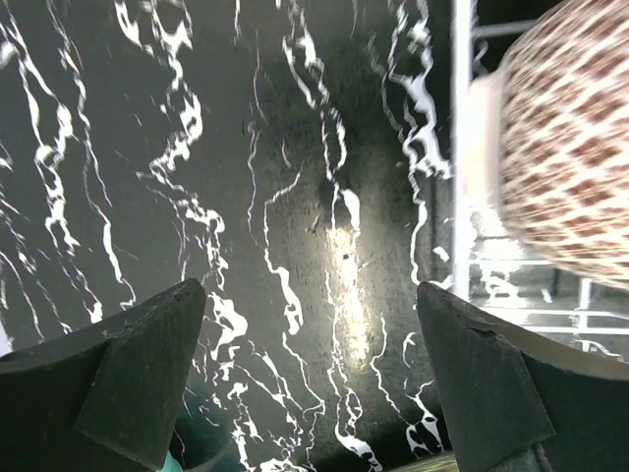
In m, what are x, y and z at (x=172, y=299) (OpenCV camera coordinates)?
(-0.044, 0.018, 0.118)

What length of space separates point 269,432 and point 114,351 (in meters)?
0.271

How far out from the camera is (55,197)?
30.6cm

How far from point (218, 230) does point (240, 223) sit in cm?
1.8

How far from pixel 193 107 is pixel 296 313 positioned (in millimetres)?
161

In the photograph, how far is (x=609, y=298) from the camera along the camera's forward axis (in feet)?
0.756

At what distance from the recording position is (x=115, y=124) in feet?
0.908

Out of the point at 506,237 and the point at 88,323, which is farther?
the point at 88,323

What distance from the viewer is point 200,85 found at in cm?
25.5

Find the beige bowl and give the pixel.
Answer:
(570, 147)

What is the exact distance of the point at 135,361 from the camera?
0.093 metres

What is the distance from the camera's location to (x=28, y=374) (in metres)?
0.058

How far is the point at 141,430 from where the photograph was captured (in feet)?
0.314

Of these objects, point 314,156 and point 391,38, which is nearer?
point 391,38

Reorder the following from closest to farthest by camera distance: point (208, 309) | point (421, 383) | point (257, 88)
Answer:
1. point (257, 88)
2. point (421, 383)
3. point (208, 309)

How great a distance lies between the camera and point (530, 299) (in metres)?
0.241

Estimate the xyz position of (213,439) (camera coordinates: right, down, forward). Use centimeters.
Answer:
(-9.0, 17.5, 33.4)

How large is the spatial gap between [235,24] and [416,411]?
0.294m
